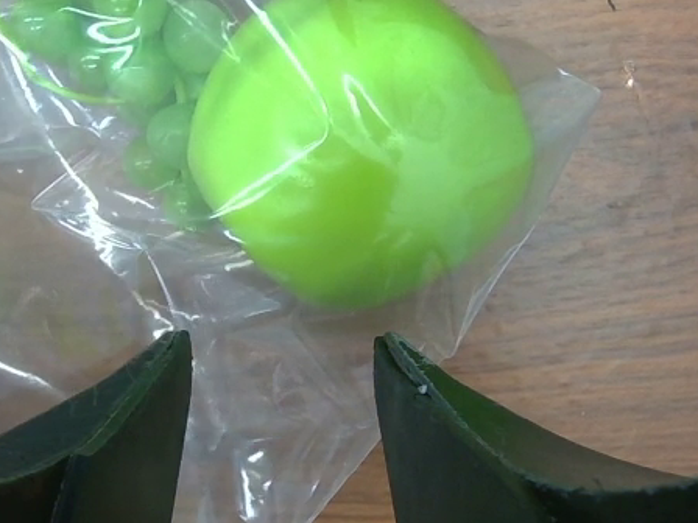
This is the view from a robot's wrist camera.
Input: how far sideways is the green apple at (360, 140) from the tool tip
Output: Right by 18 mm
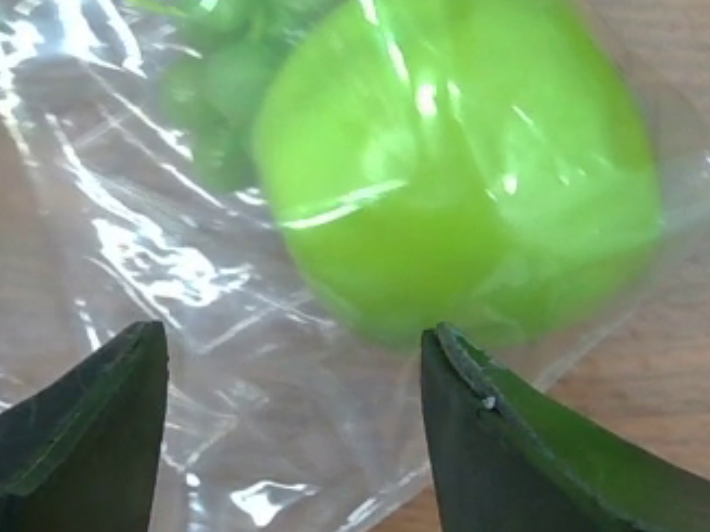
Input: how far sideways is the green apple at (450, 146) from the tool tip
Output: Right by 27 mm
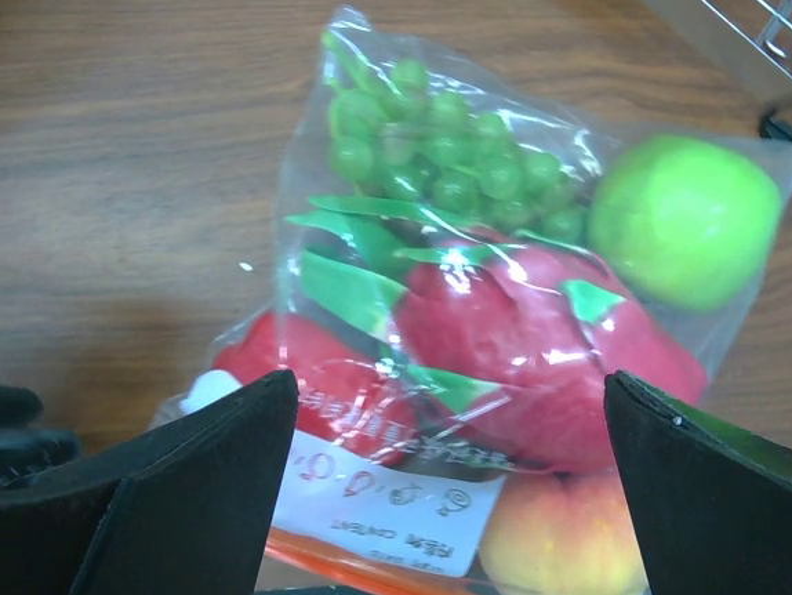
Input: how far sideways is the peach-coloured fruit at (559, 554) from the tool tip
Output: Right by 42 mm
